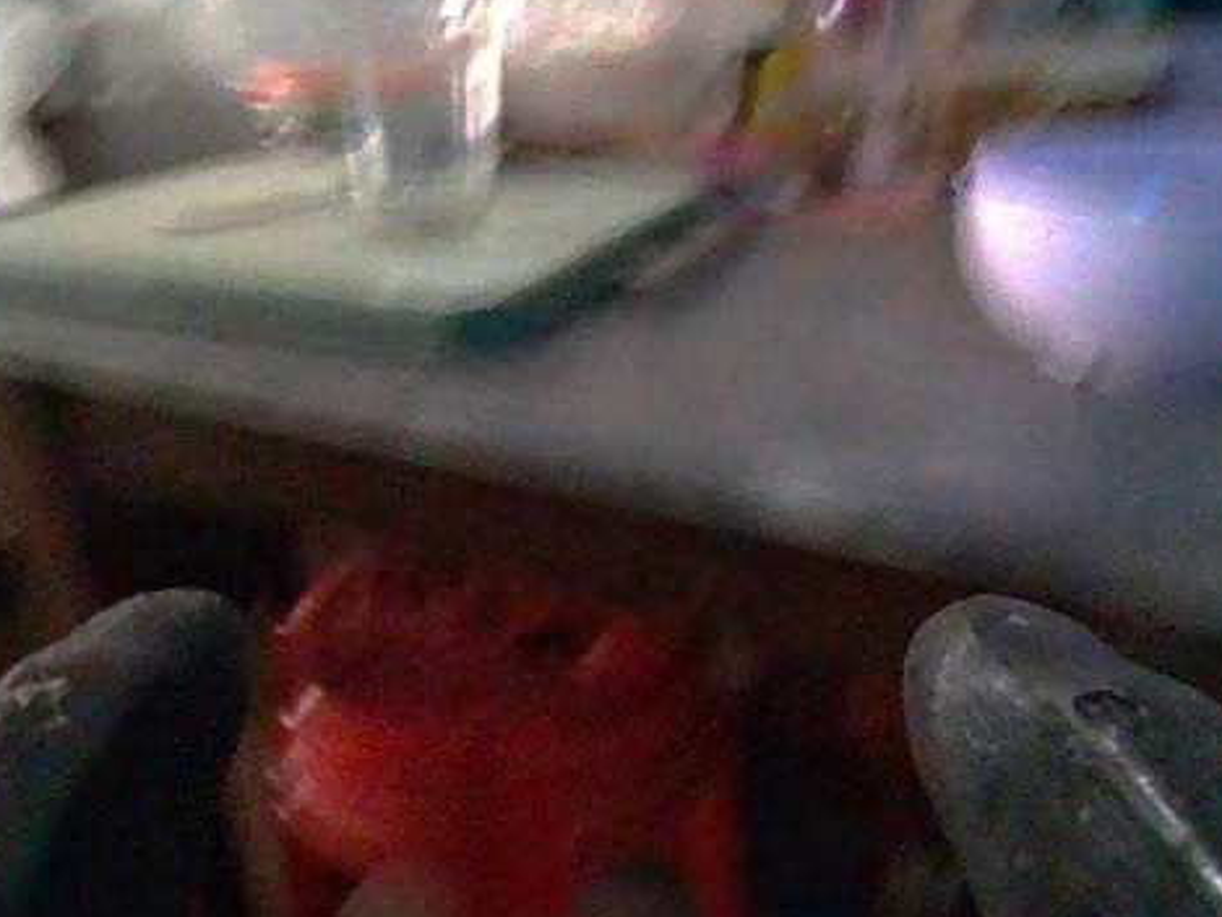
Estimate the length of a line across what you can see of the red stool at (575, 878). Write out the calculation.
Physical span ≈ 36.1 cm
Opposite edges: (294, 899), (738, 866)
Span in the image = √((738 − 294)² + (899 − 866)²) = 445 px
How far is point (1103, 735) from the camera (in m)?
0.071
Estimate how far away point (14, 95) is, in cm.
87.2
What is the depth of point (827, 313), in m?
0.462
